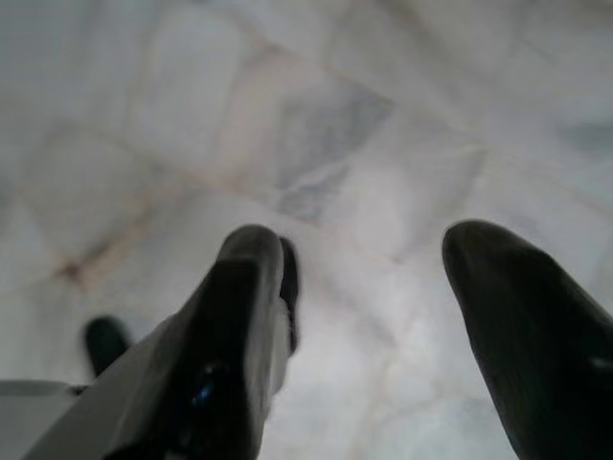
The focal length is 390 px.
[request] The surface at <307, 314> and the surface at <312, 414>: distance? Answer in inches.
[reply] ~7 inches
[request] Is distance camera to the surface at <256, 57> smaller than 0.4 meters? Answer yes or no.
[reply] no
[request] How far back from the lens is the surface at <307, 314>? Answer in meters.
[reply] ~0.65 meters
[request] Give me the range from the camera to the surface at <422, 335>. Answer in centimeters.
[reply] ~66 centimeters
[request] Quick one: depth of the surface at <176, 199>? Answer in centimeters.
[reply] ~65 centimeters
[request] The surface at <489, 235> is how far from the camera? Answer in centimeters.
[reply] ~9 centimeters
